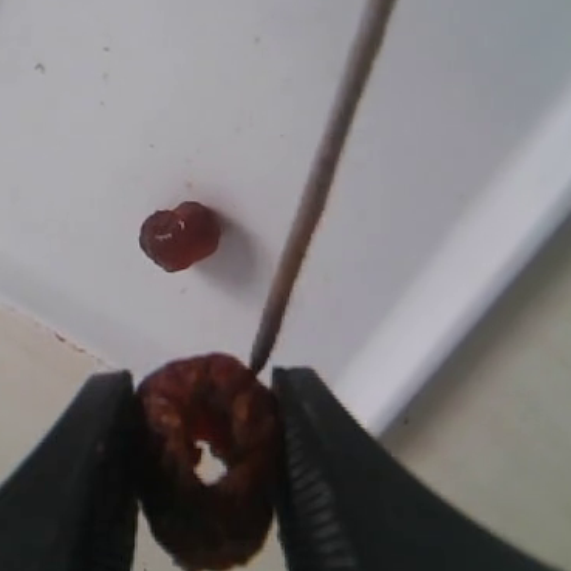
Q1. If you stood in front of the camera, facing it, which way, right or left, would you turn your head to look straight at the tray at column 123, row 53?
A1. Right

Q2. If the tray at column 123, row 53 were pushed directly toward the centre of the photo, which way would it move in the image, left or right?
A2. Right

